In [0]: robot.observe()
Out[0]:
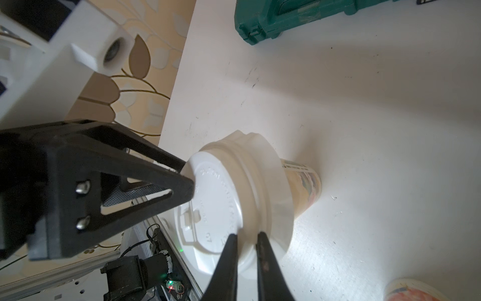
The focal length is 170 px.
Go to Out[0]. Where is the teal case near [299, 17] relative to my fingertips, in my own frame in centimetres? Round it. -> right by 8, up by 14, forward by 25
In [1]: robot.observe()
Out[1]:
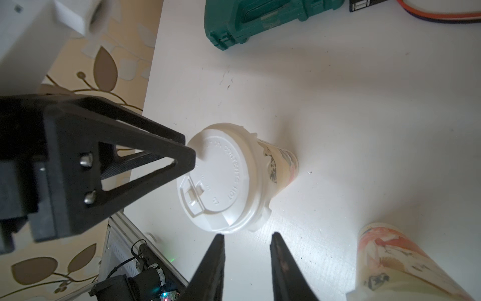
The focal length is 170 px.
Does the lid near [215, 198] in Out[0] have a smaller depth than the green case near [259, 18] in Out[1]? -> yep
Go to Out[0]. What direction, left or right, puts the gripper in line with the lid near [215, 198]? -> left
